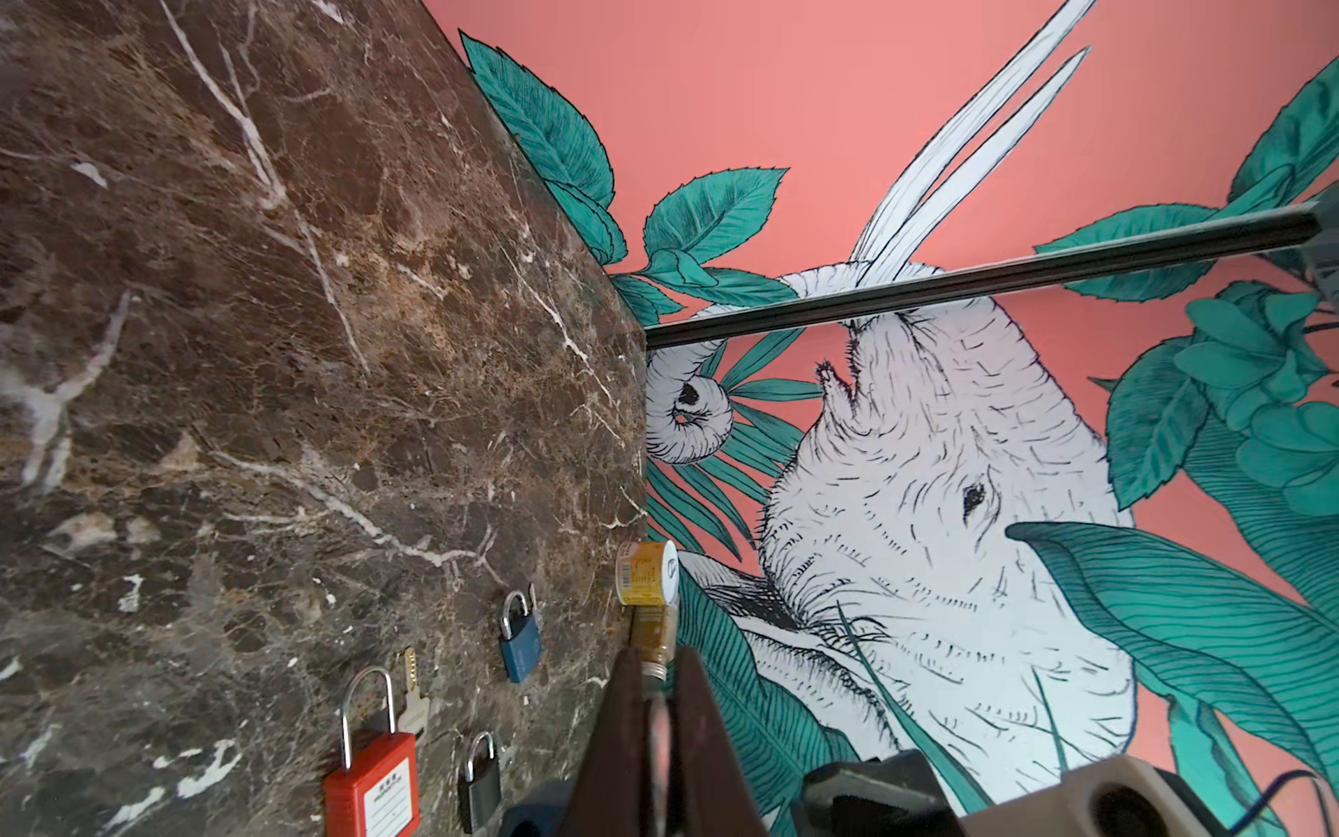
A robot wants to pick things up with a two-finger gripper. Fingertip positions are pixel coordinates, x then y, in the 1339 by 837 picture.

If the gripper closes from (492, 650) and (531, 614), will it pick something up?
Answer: Yes

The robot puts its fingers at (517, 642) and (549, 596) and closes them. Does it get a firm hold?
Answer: No

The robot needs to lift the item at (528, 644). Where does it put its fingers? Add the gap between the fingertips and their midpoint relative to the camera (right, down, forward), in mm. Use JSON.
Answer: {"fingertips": [[489, 691], [540, 614]], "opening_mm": 78, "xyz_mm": [-112, 186, 380]}

